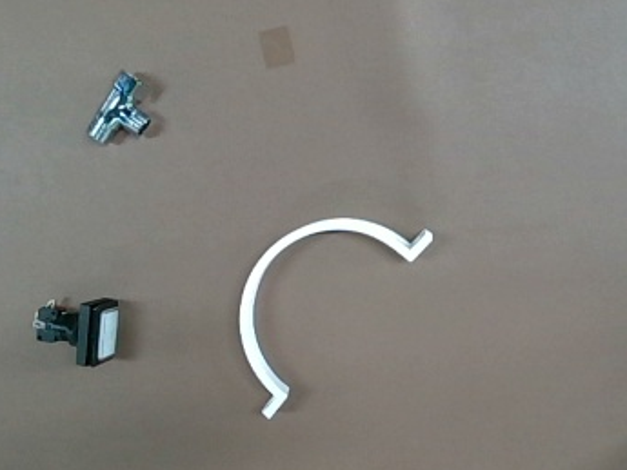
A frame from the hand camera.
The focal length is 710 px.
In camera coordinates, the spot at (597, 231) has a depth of five hundred sixty-three millimetres.
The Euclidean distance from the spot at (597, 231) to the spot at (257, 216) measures two hundred eighty millimetres.
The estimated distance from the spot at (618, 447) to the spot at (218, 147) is four hundred twenty millimetres.
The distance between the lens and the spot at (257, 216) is five hundred eighty-three millimetres.
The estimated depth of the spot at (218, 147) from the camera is five hundred eighty-one millimetres.
